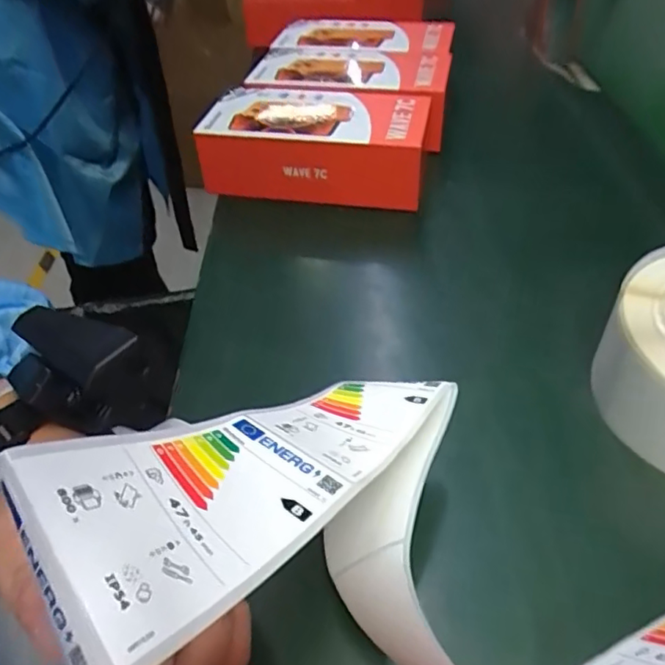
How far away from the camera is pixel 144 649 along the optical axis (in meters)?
0.12

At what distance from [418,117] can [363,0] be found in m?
0.22

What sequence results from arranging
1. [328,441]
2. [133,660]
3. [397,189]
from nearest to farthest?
[133,660] → [328,441] → [397,189]

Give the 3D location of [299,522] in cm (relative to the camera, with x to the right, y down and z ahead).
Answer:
(-1.0, 5.6, 17.2)

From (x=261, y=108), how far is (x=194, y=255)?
0.64m

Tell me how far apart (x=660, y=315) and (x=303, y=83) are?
13.93 inches

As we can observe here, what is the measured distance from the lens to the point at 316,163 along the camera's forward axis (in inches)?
17.77

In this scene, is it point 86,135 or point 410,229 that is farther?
point 86,135

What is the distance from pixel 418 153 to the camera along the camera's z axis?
1.416 ft

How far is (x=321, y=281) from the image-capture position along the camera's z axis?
43.7 cm

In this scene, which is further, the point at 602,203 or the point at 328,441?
the point at 602,203

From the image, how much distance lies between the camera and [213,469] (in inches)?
6.98

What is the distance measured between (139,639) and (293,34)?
1.991 ft

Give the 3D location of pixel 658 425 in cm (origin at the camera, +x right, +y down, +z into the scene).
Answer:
(15.8, 4.5, 28.0)

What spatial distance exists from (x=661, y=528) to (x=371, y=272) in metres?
0.25

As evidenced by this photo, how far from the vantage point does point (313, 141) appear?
1.451ft

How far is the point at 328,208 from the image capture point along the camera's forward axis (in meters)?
0.47

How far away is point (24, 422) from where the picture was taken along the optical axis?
0.24 m

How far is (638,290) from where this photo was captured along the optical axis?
322mm

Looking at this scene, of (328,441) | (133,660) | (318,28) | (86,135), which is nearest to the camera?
(133,660)

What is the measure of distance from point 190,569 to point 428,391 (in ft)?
0.49

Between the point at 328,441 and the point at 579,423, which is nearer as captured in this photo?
the point at 328,441

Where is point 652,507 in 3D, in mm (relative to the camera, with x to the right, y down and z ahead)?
(162, 89, 293)
